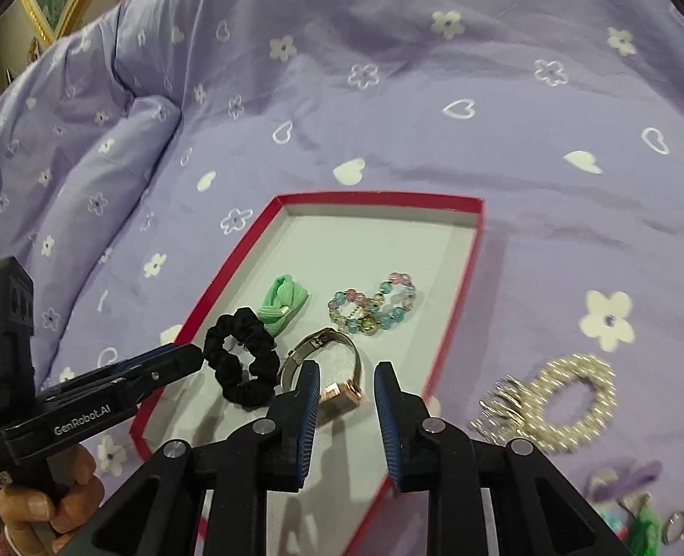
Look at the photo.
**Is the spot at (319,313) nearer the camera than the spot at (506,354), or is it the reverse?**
spot at (506,354)

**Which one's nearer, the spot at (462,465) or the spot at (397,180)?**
spot at (462,465)

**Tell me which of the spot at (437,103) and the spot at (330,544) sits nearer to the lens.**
spot at (330,544)

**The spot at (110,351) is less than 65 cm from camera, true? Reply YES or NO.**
YES

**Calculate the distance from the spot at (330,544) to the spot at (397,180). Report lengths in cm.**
30.2

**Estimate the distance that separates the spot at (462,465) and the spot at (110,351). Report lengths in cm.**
41.2

